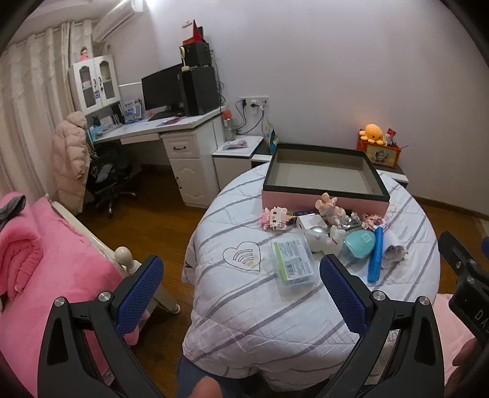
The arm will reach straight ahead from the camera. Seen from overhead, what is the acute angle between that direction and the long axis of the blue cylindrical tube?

Around 30 degrees.

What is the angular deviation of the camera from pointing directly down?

Around 52 degrees.

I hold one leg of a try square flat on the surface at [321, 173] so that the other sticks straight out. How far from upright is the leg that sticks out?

Around 1 degree.

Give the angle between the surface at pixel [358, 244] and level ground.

Around 6 degrees.

